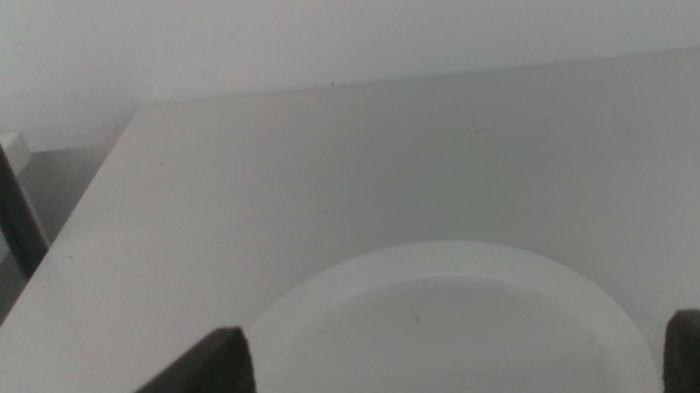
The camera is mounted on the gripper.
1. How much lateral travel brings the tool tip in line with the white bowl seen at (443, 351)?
Roughly 0.3 centimeters left for the white bowl seen at (443, 351).
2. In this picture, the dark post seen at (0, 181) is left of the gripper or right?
I'm going with left.
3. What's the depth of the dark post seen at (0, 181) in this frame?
Roughly 40.1 centimeters.
